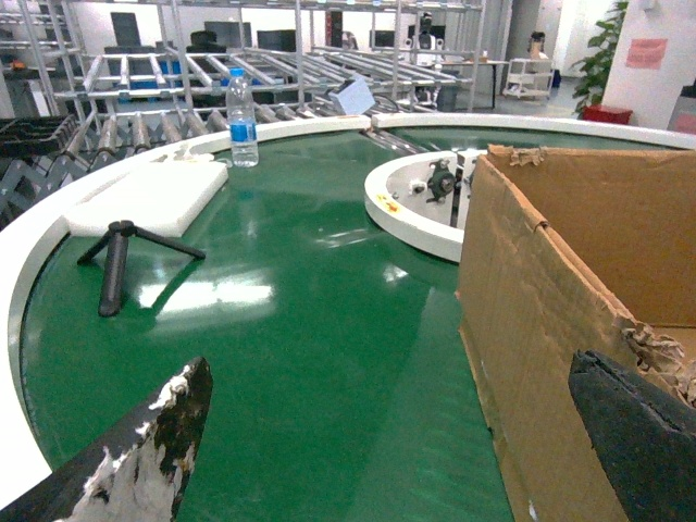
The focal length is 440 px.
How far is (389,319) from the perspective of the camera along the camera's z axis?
1.694ft

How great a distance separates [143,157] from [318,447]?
87.6 cm

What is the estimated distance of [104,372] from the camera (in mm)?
437

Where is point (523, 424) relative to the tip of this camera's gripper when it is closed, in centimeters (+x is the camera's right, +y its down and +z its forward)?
(9.5, 7.4, 17.8)

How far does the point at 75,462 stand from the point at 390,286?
524mm

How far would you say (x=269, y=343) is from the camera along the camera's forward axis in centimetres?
47.9

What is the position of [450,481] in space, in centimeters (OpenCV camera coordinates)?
(6.9, 15.9, 33.3)

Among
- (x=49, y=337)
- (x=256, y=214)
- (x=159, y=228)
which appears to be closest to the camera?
(x=49, y=337)

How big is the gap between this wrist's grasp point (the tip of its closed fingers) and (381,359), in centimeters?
36.1

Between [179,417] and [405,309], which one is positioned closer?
[179,417]

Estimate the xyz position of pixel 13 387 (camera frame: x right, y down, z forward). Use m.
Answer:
(-0.309, 0.102, 0.386)

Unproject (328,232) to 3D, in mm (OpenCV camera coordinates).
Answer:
(-52, -69, 736)

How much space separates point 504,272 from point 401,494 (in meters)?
0.180

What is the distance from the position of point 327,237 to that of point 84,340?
371 millimetres

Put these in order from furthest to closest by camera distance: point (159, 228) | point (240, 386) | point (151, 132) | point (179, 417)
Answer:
1. point (151, 132)
2. point (159, 228)
3. point (240, 386)
4. point (179, 417)

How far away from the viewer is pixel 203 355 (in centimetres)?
46.0

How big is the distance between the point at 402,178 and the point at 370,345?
570 millimetres

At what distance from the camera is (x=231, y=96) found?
1.005 meters

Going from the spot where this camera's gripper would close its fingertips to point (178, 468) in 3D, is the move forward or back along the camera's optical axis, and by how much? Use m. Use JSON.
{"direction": "back", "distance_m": 0.018}

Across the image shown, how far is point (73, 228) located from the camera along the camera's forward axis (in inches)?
27.70

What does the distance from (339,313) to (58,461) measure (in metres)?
0.300

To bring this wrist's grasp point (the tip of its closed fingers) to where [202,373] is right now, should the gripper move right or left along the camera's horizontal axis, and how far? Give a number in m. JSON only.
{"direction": "left", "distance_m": 0.042}

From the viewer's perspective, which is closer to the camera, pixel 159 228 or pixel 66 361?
pixel 66 361

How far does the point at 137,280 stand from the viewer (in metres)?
0.592

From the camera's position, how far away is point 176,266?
624 millimetres

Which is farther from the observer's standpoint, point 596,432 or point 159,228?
point 159,228

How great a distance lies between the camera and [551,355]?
23.5 cm
